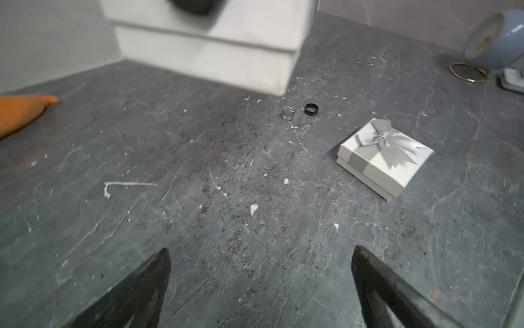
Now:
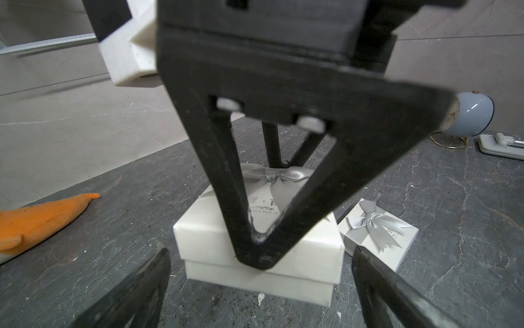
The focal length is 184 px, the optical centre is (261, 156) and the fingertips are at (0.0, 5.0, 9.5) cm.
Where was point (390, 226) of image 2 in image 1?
[404, 145]
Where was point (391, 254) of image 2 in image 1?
[403, 170]
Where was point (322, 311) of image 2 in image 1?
[318, 222]
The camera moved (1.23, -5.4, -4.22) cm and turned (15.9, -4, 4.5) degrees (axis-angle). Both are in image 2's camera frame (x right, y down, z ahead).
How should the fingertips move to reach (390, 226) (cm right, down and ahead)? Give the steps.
Same point in image 1: (404, 145)
Lens distortion: small, but non-square pixels can throw off triangulation
Depth ≈ 24.2 cm
Right of the camera ≈ 17.0 cm
Down from the camera ≈ 8.6 cm
Offset = (right, down, depth) - fingertips = (17.0, 8.6, 24.2) - (0.0, 5.0, 9.5) = (17.0, 3.6, 14.7) cm
Would closing now pinch that exact spot? no
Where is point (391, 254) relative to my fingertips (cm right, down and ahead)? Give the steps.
Same point in image 1: (403, 170)
Lens distortion: small
Corrected for the turn = (403, 170) rotated by (-15.9, 4, -4.5) degrees = (436, 213)
Shift in x = 436 - 391 = 45 px
Pixels from centre = 436 - 261 = 175 px
Depth = (focal length × move right - pixels from centre × move ahead) / shift = (184 × 1.23 - 175 × (-4.22)) / 45 = (226.32 - (-738.5)) / 45 = 964.82 / 45 = 21.4 cm
Right of the camera ≈ 15.2 cm
Down from the camera ≈ 10.6 cm
Offset = (right, down, depth) - fingertips = (15.2, 10.6, 21.4) - (0.0, 5.0, 9.5) = (15.2, 5.6, 11.9) cm
Would closing now pinch that exact spot? no
